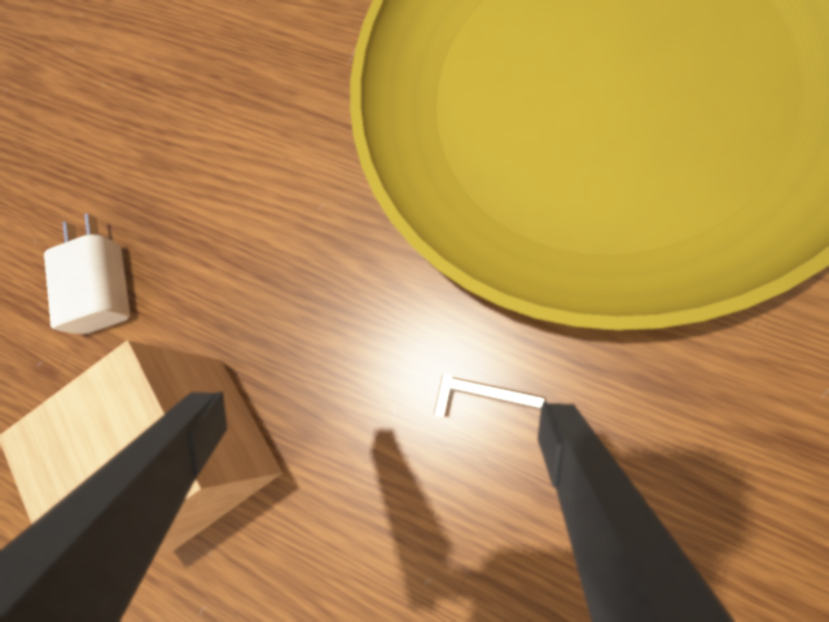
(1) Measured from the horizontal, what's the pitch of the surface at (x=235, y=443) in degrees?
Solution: 90 deg
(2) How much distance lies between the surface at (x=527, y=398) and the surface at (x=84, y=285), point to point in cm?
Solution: 21cm
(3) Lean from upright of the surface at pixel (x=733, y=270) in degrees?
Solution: 60 deg
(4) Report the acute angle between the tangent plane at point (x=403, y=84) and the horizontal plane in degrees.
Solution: 25 deg
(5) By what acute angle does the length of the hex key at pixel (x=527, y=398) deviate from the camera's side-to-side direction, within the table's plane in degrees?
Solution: 13 deg
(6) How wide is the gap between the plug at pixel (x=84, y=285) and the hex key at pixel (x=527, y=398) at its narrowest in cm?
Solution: 16cm
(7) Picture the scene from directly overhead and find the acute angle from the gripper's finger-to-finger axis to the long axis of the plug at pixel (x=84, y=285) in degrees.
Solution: 73 deg
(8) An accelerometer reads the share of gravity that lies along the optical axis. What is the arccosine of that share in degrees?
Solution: 17 deg
